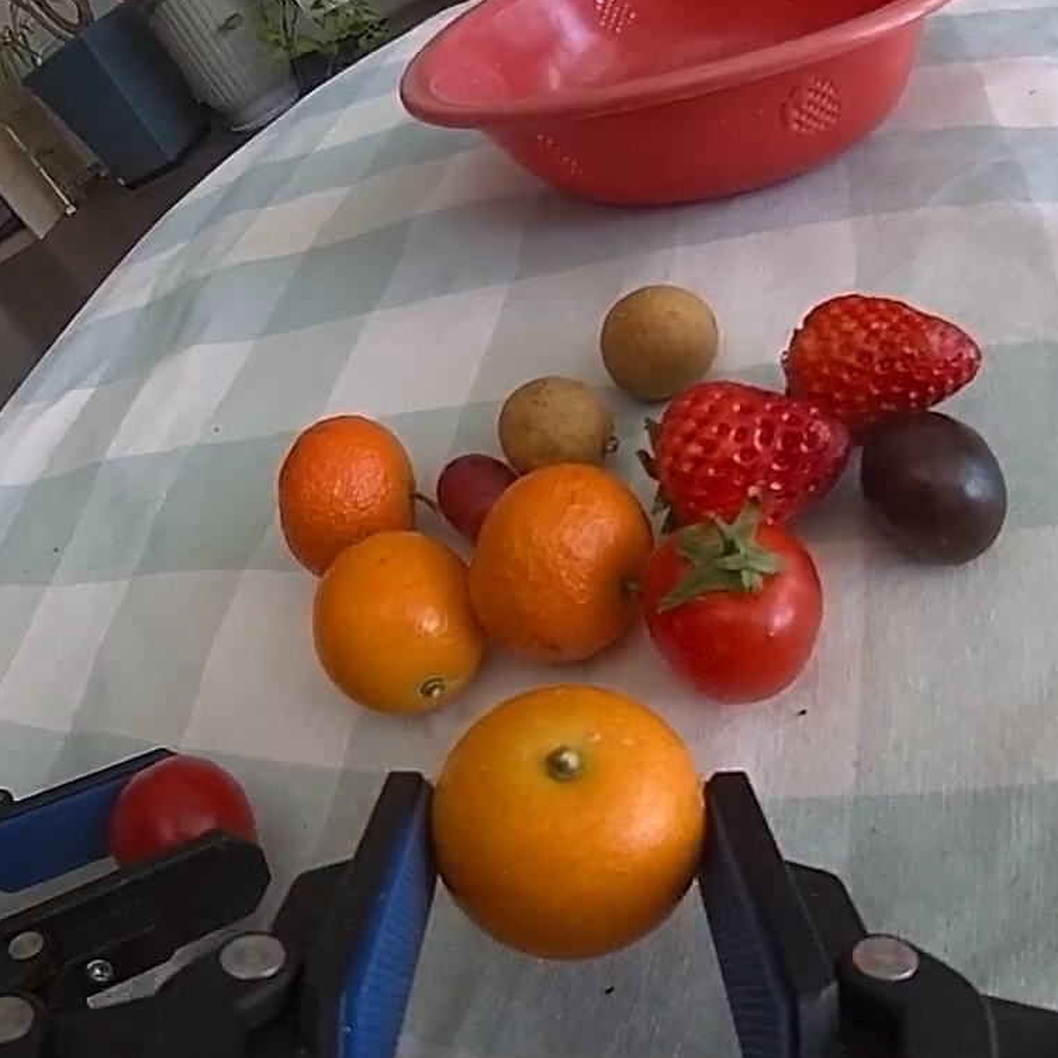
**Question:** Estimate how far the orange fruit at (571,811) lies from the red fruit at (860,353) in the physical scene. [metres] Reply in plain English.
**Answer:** The distance separating the red fruit at (860,353) and the orange fruit at (571,811) is roughly 0.104 metres.

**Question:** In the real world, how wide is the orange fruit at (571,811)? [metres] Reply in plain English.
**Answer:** From the image, the width of the orange fruit at (571,811) is estimated at 0.035 metres.

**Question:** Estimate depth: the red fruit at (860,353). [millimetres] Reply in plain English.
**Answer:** The red fruit at (860,353) is at a depth of 154 millimetres.

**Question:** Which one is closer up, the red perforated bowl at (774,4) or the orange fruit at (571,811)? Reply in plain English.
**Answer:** Looking at the red perforated bowl at (774,4) and the orange fruit at (571,811), what sits nearer the lens is the orange fruit.

